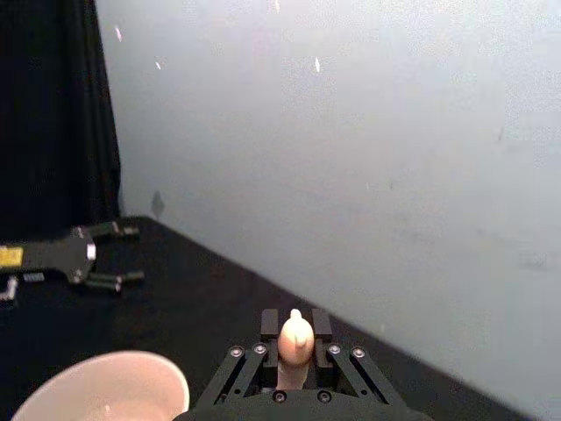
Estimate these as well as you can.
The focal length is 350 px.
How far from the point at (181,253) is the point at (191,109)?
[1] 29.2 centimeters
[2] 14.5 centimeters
[1]
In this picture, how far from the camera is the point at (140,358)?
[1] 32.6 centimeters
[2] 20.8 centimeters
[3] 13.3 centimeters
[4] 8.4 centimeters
[1]
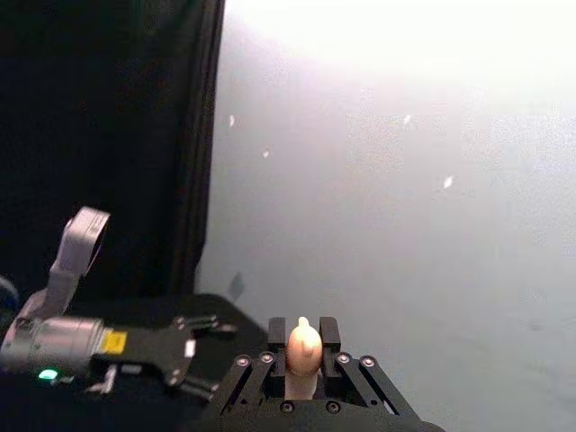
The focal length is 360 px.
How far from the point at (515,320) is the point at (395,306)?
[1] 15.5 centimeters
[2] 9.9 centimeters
[1]
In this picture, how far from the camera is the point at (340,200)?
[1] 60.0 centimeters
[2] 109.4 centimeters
[1]
